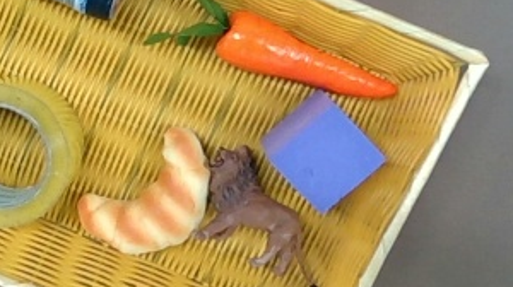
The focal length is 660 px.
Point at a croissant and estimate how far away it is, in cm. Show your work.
Pixel: (151, 204)
Endpoints: (104, 242), (206, 161)
Size in pixels = √((206 - 104)² + (242 - 161)²) = 130 px
Actual size ≈ 10.4 cm
Distance = focal length × actual size / size in pixels = 660 × 10.4 / 130 = 52.8 cm
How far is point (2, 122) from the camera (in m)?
0.54
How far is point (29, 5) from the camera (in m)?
0.52
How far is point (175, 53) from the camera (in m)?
0.53
